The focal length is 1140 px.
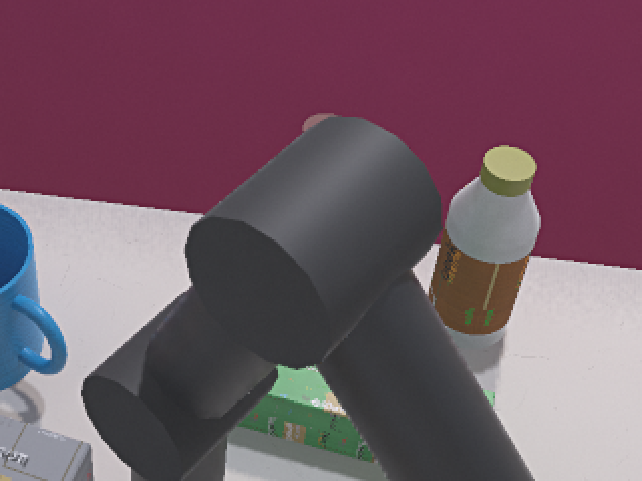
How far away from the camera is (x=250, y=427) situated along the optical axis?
0.709 metres

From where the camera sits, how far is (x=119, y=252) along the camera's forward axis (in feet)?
2.618

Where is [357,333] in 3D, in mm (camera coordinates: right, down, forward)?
(11, 30, 386)

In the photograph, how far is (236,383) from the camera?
0.448 m

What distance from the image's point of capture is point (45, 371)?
68.8cm

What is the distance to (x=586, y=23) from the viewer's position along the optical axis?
1.093 m

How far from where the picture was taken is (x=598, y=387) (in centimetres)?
76.4

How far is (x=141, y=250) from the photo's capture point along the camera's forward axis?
2.630 ft

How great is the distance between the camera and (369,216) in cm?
37.0

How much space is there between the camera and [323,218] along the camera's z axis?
0.362 meters
